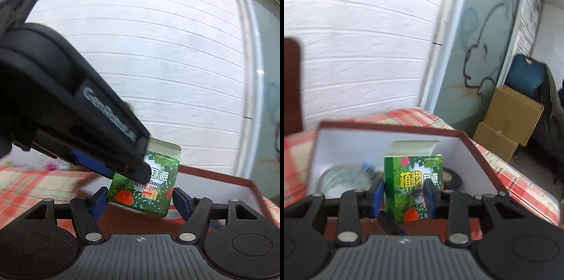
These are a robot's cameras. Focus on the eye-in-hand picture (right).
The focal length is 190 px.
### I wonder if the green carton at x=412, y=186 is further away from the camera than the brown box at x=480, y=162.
no

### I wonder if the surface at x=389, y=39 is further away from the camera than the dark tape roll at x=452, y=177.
yes

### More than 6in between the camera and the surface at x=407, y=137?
yes

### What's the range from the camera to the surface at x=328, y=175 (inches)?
Approximately 10.3in.

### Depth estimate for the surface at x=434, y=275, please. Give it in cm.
Depth: 4.4cm.

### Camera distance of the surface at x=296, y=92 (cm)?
The surface at x=296, y=92 sits about 33.7cm away.

